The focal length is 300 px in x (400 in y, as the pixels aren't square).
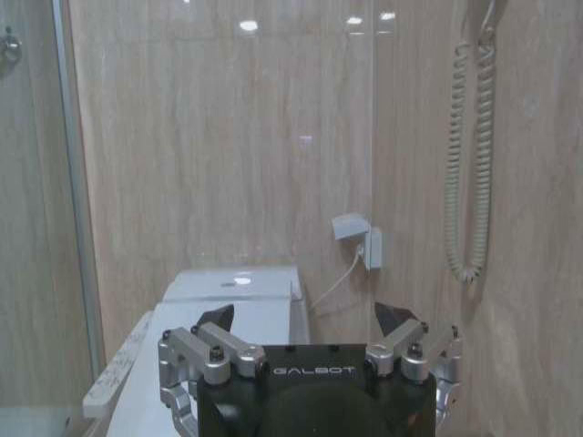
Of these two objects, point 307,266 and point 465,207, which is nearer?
point 465,207

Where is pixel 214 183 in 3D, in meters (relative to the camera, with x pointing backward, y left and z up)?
(-1.104, 0.297, 0.104)

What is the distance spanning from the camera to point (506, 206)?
1.336 ft

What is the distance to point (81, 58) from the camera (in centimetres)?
106.3

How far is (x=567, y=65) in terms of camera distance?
0.316 m

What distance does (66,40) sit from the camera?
40.93 inches

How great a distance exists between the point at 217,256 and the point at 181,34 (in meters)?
0.614

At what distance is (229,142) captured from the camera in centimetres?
108.5

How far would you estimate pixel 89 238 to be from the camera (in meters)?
1.130

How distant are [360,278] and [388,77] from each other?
552 millimetres

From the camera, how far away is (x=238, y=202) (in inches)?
43.91

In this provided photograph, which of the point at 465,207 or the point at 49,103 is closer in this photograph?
the point at 465,207

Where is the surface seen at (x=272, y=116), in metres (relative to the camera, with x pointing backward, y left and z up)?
(-1.075, 0.078, 0.282)

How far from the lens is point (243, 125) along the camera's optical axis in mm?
1078

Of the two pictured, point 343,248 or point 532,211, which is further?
point 343,248

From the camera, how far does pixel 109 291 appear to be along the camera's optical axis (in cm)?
116.3

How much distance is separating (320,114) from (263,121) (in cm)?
20.6

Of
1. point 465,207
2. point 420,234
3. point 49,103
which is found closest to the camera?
point 465,207

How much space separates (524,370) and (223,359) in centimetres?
41.8

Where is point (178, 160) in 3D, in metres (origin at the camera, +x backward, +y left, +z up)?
(-1.093, 0.426, 0.166)

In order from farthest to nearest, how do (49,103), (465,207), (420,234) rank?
(49,103) → (420,234) → (465,207)

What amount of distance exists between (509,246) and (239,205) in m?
0.876

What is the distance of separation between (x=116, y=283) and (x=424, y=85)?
46.67 inches
